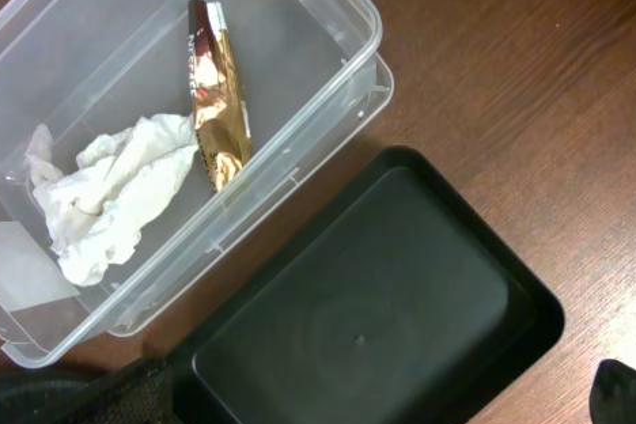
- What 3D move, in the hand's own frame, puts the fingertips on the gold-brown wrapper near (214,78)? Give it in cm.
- In the end effector's frame, the offset from the fingertips to the gold-brown wrapper near (214,78) is 12.4 centimetres to the left, 3.0 centimetres up and 27.0 centimetres forward.
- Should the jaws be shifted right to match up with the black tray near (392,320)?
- yes
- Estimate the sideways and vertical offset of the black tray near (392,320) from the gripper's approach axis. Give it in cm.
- The alignment correction needed for the black tray near (392,320) in the gripper's frame is 1.0 centimetres to the right and 15.4 centimetres down.
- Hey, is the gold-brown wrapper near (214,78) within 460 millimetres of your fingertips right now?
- yes
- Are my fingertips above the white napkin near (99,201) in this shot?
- No.
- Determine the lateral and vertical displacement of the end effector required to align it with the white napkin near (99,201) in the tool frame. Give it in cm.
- Aligning the claw with the white napkin near (99,201) in the end effector's frame takes 21.6 centimetres to the left and 5.7 centimetres down.
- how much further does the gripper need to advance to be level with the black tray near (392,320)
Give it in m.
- Around 0.222 metres to go.
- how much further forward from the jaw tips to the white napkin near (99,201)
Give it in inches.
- Approximately 9.4 inches.
